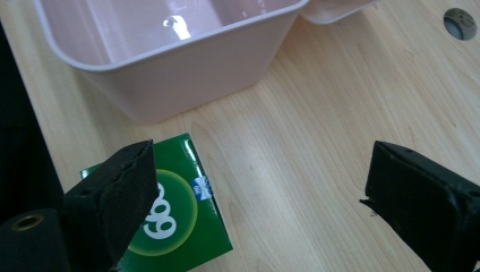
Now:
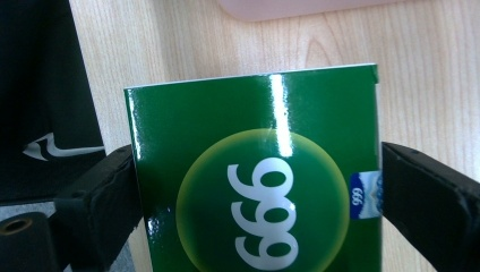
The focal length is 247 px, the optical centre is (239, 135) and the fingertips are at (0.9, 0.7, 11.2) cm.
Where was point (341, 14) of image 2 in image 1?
[205, 106]
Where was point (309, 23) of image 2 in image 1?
[188, 115]
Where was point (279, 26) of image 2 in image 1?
[171, 121]
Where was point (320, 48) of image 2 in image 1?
[198, 126]
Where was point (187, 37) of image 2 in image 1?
[119, 141]
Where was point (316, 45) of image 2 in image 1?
[196, 125]
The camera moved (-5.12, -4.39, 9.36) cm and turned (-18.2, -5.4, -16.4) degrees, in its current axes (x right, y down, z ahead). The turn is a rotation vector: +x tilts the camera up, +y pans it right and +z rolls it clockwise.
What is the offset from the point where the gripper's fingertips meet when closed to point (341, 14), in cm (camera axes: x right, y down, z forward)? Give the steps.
Same point in image 1: (205, 106)
Lens distortion: small
Without the rotation = (205, 106) rotated by (18.2, 5.4, 16.4) degrees = (249, 16)
Shift in x = 249 - 341 = -92 px
Pixels from centre = 249 - 239 = 10 px
Depth = (focal length * move right - pixels from centre * move ahead) / shift = (247 * (-5.12) - 10 * 9.36) / (-92) = (-1264.64 - 93.6) / (-92) = -1358.24 / (-92) = 14.8 cm
Right of the camera = (x - centre x) * depth / focal length = (341 - 239) * 14.8 / 247 = 6.1 cm
Down from the camera = (y - centre y) * depth / focal length = (14 - 135) * 14.8 / 247 = -7.3 cm
Offset = (right, down, depth) - fingertips = (6.1, -7.3, 14.8) - (0.9, 0.7, 11.2) = (5.2, -8.0, 3.6) cm
If I closed now, would that point be between the fingertips? no
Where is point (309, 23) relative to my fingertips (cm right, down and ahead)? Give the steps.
Same point in image 1: (188, 115)
Lens distortion: small
Without the rotation = (188, 115) rotated by (18.2, 5.4, 16.4) degrees = (228, 21)
Shift in x = 228 - 309 = -81 px
Pixels from centre = 228 - 239 = -11 px
Depth = (focal length * move right - pixels from centre * move ahead) / shift = (247 * (-5.12) - (-11) * 9.36) / (-81) = (-1264.64 - (-102.96)) / (-81) = -1161.68 / (-81) = 14.3 cm
Right of the camera = (x - centre x) * depth / focal length = (309 - 239) * 14.3 / 247 = 4.1 cm
Down from the camera = (y - centre y) * depth / focal length = (23 - 135) * 14.3 / 247 = -6.5 cm
Offset = (right, down, depth) - fingertips = (4.1, -6.5, 14.3) - (0.9, 0.7, 11.2) = (3.2, -7.2, 3.1) cm
If I closed now, would that point be between the fingertips? no
